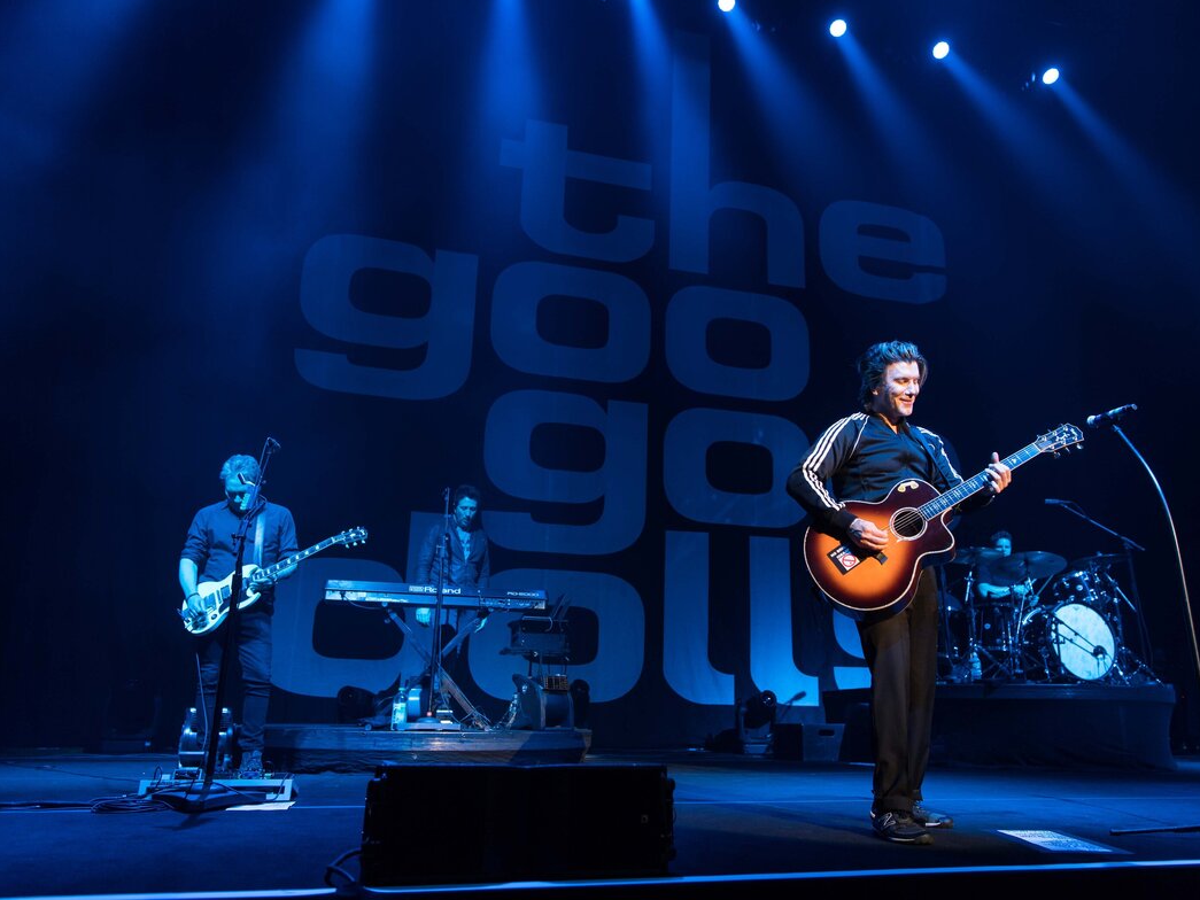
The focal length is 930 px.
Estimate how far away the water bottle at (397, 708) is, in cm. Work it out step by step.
Opposite edges: (401, 687), (401, 730)
True size ≈ 29.2 cm
Apparent size = 730 − 687 = 43 px
Depth = focal length × true size / apparent size = 930 × 29.2 / 43 = 631.5 cm
